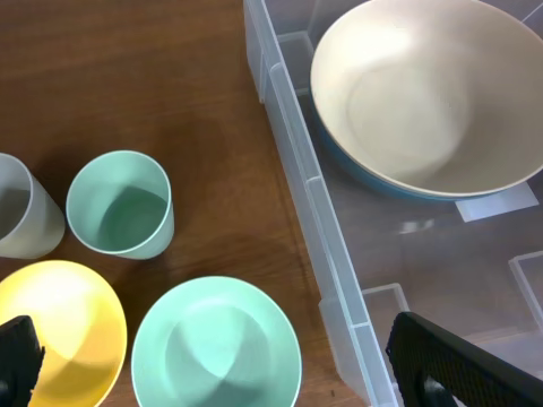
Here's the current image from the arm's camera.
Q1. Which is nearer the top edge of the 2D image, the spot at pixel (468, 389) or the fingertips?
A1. the fingertips

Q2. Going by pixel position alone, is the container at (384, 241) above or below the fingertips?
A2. above

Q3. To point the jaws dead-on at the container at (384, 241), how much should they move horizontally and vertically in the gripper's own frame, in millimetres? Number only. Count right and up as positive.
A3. (149, -102)

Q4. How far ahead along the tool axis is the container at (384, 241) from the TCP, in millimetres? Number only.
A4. 210

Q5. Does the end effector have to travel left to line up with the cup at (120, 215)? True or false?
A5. true

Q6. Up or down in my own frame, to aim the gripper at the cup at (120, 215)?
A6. down

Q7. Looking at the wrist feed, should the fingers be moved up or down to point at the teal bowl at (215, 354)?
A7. down

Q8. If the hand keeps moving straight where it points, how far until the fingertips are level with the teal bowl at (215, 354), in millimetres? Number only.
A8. 146

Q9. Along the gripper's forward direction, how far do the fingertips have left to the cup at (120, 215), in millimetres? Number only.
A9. 229

